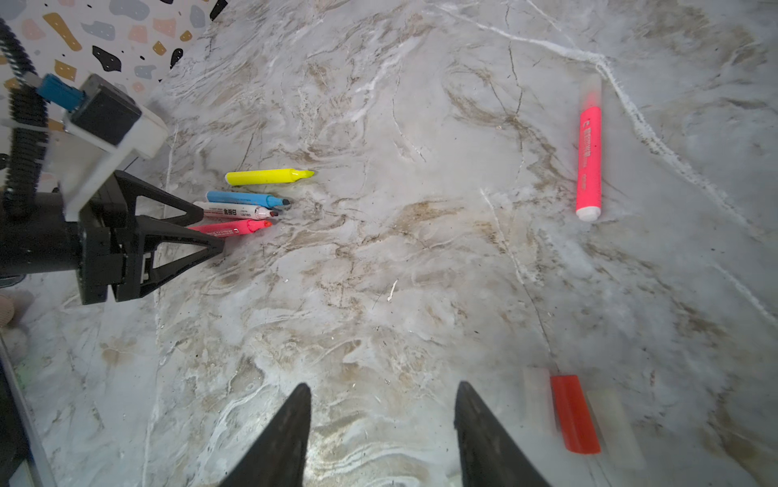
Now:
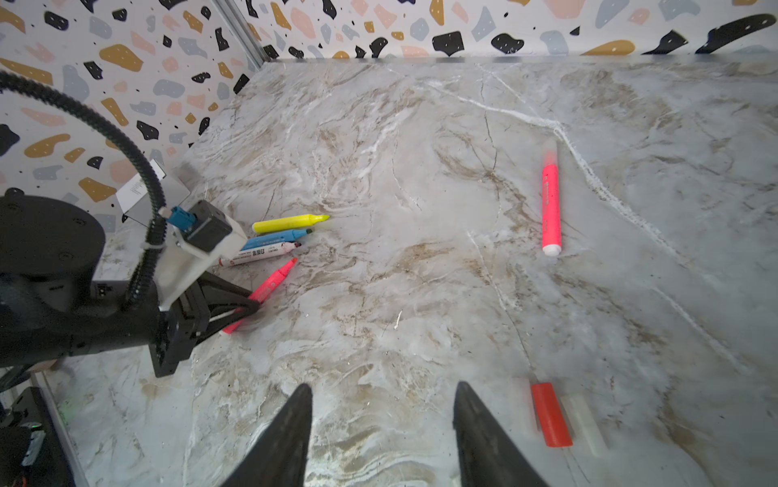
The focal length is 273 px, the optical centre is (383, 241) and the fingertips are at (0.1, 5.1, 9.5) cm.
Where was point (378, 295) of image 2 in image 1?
[369, 260]
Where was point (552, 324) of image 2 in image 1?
[581, 304]
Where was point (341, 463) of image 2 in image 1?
[320, 450]
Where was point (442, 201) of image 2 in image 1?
[451, 150]
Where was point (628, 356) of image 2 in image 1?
[675, 347]
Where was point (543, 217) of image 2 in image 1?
[579, 173]
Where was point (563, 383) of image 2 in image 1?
[590, 375]
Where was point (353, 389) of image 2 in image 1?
[337, 368]
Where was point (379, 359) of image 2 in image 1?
[369, 335]
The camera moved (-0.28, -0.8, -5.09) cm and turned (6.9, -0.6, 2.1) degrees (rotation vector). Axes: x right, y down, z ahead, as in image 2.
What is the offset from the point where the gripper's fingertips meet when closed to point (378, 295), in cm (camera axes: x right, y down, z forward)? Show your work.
Same point in image 1: (369, 260)
Lens distortion: small
Without the rotation = (369, 260) rotated by (-6.9, 0.6, -2.1) degrees = (373, 294)
Parallax in x = 373 - 378 = -5 px, too small to triangulate
Depth by eye ≈ 30.2 cm
Right of the camera ≈ -0.6 cm
Down from the camera ≈ 5.5 cm
From the fingertips = (right, down, depth) - fingertips = (-0.6, 5.5, 30.2) - (0.1, 5.1, 9.5) = (-0.7, 0.4, 20.7) cm
Between the fingers? no
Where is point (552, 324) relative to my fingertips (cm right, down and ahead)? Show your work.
Same point in image 1: (581, 304)
Lens distortion: small
Without the rotation = (581, 304) rotated by (-6.9, 0.6, -2.1) degrees = (595, 333)
Parallax in x = 595 - 552 = 43 px
Pixels from centre = 595 - 383 = 212 px
Depth = (focal length * move right - pixels from centre * move ahead) / parallax = (273 * (-0.28) - 212 * (-5.09)) / 43 = (-76.44 - (-1079.08)) / 43 = 1002.64 / 43 = 23.3 cm
Right of the camera ≈ 14.5 cm
Down from the camera ≈ 6.6 cm
From the fingertips = (right, down, depth) - fingertips = (14.5, 6.6, 23.3) - (0.1, 5.1, 9.5) = (14.4, 1.5, 13.8) cm
Between the fingers? no
